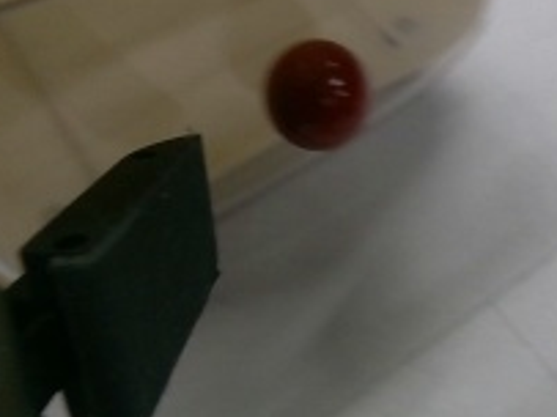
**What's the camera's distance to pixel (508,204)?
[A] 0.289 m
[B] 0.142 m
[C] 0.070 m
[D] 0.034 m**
[B] 0.142 m

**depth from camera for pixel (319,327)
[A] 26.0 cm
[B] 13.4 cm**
[B] 13.4 cm

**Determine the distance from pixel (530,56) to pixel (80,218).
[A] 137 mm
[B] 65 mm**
[A] 137 mm

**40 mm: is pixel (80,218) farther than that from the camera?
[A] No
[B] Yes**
[B] Yes

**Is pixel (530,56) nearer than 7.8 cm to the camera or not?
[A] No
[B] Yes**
[A] No

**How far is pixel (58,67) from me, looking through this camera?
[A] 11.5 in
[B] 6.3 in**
[B] 6.3 in

